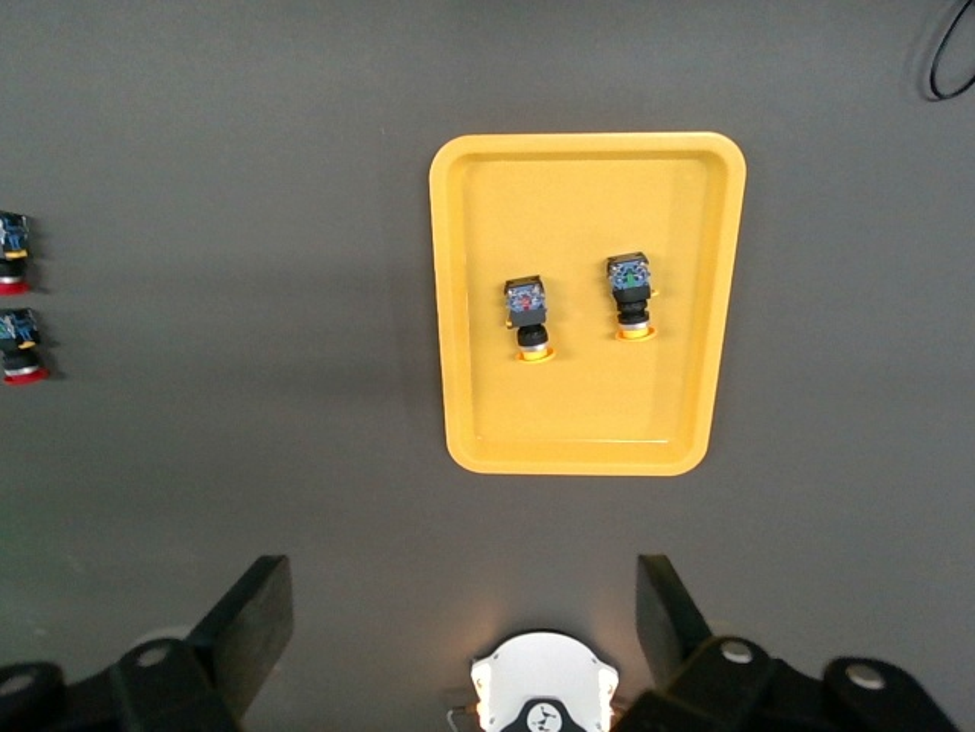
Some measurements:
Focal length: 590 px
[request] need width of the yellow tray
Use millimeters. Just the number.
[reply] 264
